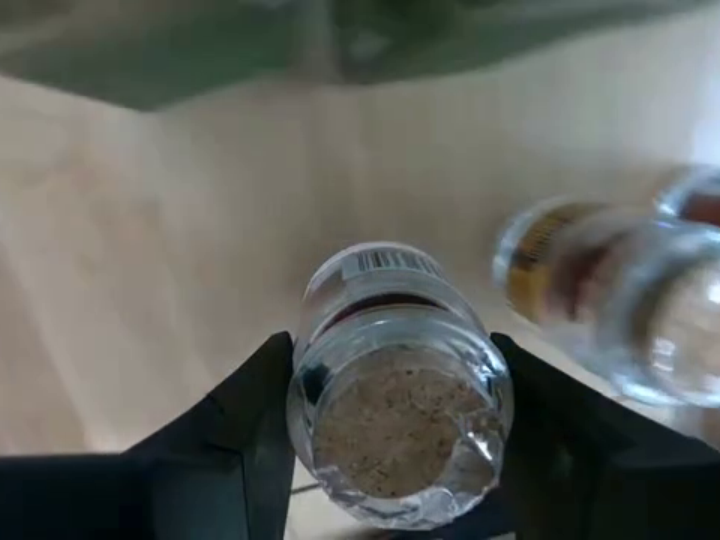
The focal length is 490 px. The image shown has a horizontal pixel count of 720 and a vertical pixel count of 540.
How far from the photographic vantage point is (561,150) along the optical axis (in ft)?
0.617

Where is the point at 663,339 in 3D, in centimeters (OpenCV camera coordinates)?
(6.7, 1.6, 11.0)

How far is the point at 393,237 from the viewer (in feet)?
0.604

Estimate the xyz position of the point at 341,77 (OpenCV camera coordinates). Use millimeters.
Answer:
(-7, -66, 167)

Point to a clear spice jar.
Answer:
(398,398)

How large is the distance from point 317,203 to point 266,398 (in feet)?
0.365

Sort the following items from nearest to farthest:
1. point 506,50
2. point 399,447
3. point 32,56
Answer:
point 399,447 → point 32,56 → point 506,50

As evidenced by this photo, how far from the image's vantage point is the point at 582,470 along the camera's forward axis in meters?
0.064

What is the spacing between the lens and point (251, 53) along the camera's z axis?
16.0 cm

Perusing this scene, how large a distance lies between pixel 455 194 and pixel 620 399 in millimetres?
118

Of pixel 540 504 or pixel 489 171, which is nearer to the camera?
pixel 540 504

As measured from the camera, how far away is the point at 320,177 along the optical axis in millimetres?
174

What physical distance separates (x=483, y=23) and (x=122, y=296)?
160 millimetres

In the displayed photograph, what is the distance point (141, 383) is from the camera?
0.181 m

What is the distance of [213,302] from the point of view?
0.586ft

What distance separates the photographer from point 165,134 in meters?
0.162

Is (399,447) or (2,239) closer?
(399,447)

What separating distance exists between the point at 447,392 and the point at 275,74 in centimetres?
13.1
